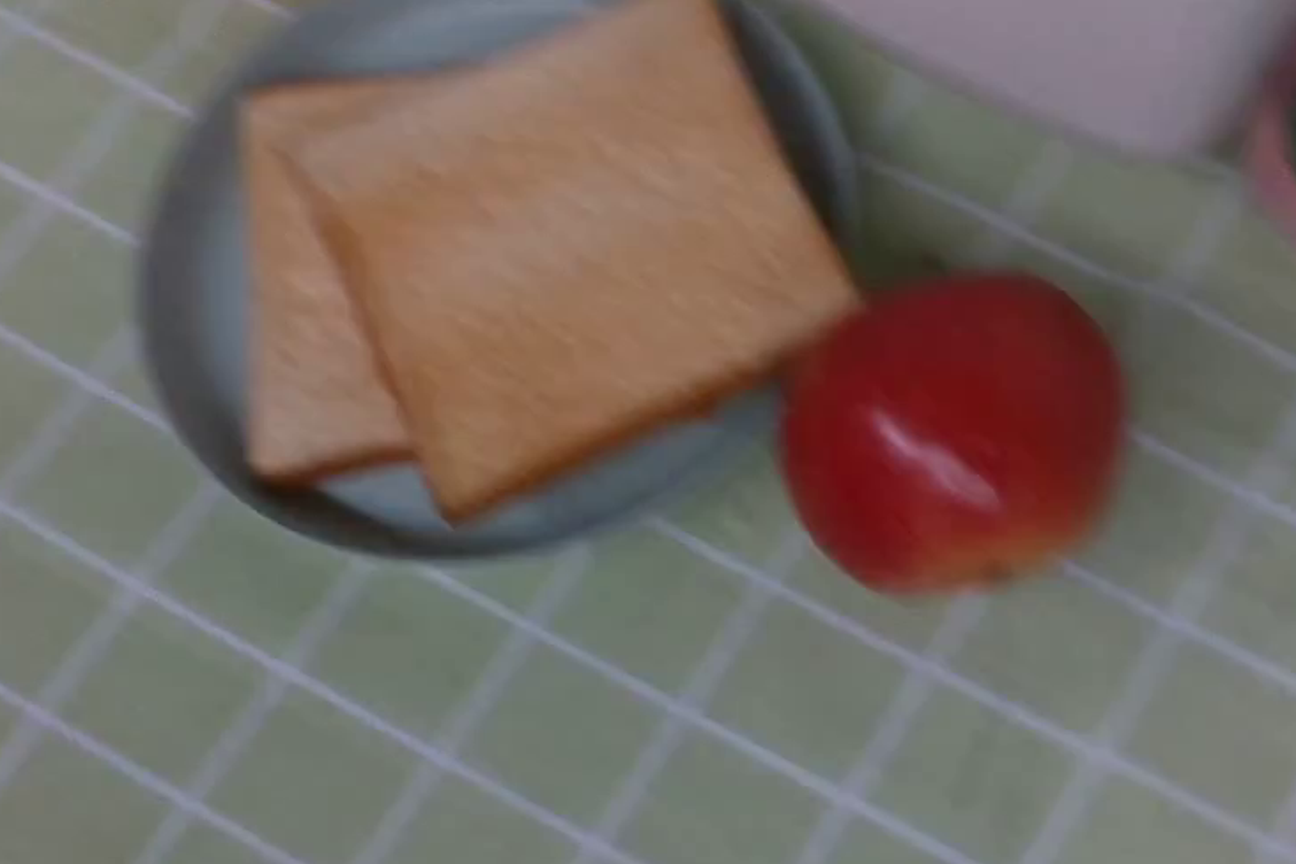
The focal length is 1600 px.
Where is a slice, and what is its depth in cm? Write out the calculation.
Location: (599, 271)
Edge pixels: (376, 335), (780, 153)
Size in pixels = √((780 - 376)² + (335 - 153)²) = 443 px
Real size ≈ 11.0 cm
Depth = focal length · real size / size in pixels = 1600 · 11.0 / 443 = 39.7 cm
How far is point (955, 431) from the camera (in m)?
0.336
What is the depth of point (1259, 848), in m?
0.379
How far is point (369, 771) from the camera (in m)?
0.403
